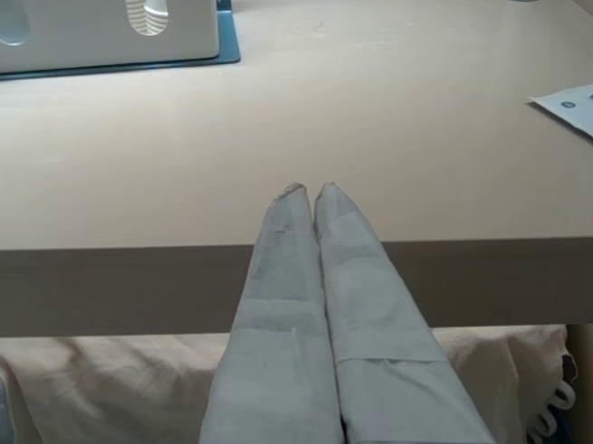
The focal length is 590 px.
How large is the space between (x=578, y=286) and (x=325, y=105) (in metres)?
0.268

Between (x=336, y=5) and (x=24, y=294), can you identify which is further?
(x=336, y=5)

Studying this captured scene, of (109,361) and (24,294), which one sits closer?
(24,294)

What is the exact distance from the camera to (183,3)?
59.8cm

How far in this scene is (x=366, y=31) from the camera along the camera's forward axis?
28.17 inches

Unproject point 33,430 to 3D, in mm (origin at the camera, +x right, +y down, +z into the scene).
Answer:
(-333, 265, 721)

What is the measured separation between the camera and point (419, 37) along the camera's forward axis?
700mm

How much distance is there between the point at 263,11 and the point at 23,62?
12.17 inches

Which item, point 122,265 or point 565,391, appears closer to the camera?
point 122,265

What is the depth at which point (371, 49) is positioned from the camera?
0.672 metres

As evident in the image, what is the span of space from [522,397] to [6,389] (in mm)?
631

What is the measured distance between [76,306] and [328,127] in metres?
0.262

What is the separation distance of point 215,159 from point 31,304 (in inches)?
7.29

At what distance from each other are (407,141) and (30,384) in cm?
53.4

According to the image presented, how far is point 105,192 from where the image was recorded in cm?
45.6

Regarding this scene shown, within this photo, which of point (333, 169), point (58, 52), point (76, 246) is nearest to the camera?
point (76, 246)

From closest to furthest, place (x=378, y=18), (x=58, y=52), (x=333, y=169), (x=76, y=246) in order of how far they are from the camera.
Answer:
(x=76, y=246) → (x=333, y=169) → (x=58, y=52) → (x=378, y=18)

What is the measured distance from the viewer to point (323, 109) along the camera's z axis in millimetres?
561

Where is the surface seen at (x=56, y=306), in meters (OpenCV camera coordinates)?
(-0.183, 0.064, 0.438)

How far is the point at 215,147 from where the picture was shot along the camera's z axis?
508 mm

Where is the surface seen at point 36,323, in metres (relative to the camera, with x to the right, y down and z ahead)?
(-0.205, 0.080, 0.453)

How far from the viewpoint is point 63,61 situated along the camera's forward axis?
616 mm

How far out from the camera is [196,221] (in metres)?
0.429
